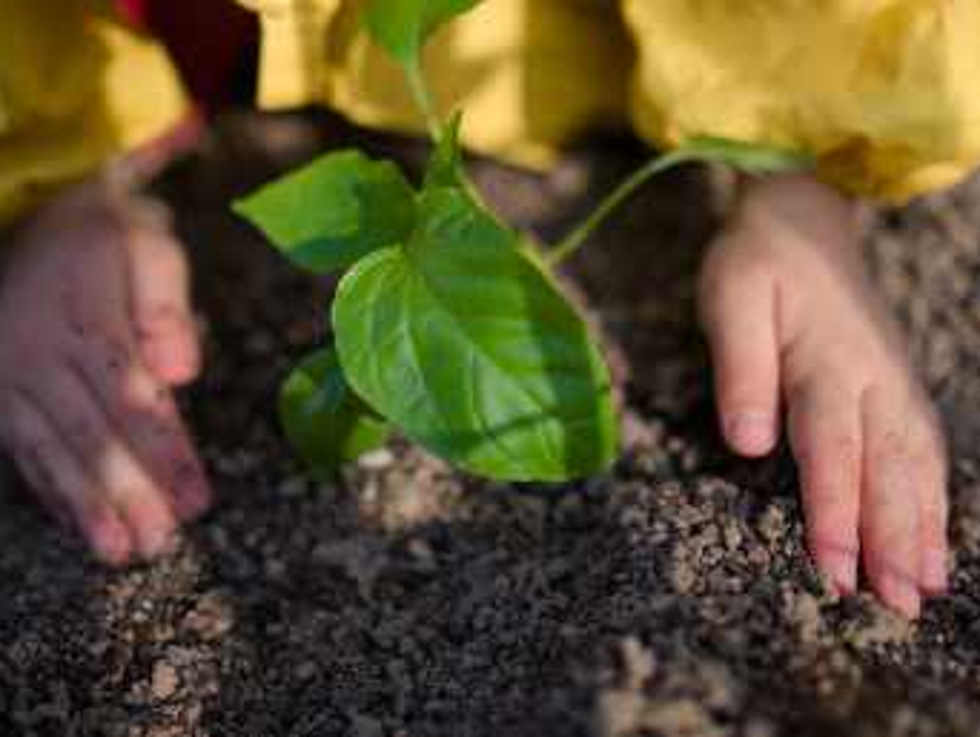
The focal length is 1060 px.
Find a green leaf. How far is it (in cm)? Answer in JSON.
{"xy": [477, 348], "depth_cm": 23.6}
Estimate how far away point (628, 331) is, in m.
0.352
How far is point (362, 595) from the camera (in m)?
0.299
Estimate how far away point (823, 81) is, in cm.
30.8
